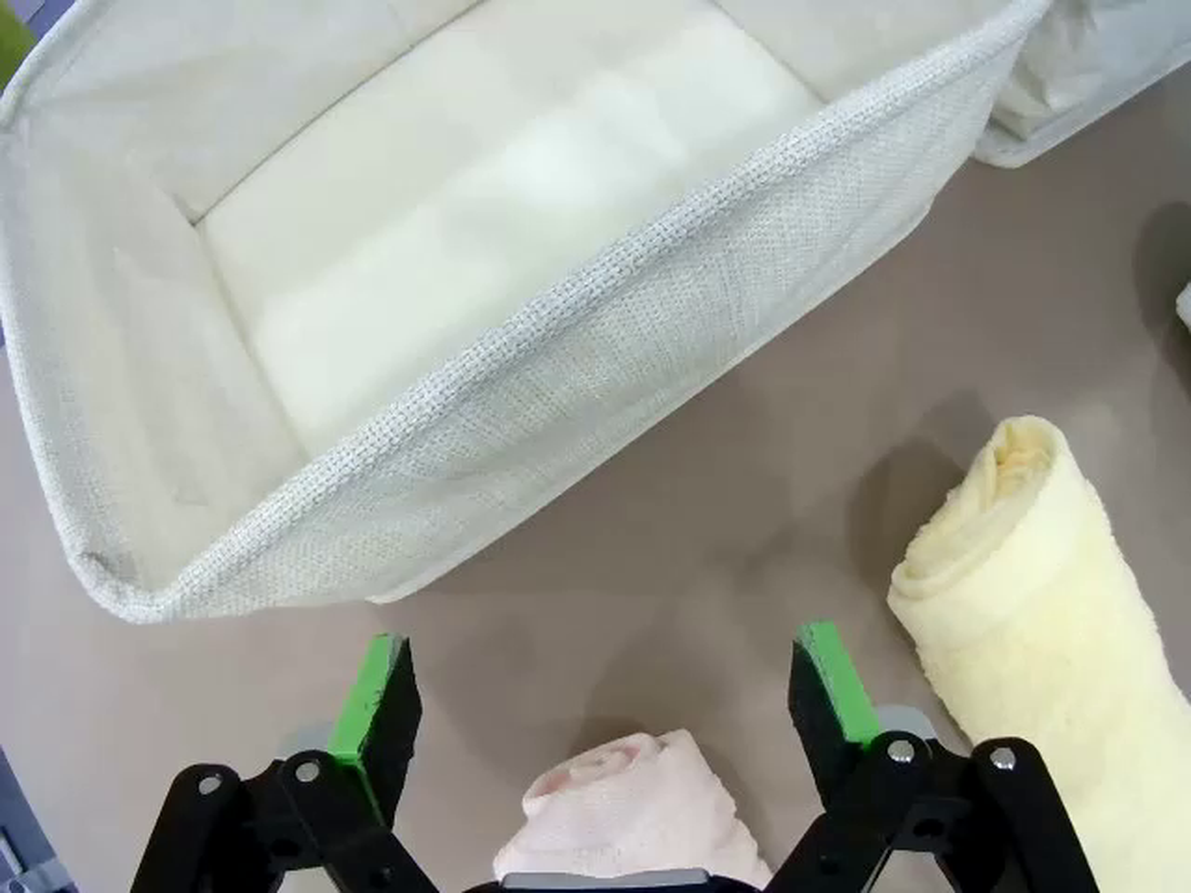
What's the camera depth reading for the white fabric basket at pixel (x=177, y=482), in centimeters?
17.6 cm

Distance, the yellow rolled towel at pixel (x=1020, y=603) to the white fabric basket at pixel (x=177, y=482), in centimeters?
24.6 cm

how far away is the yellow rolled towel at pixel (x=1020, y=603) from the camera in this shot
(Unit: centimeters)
15.9 cm

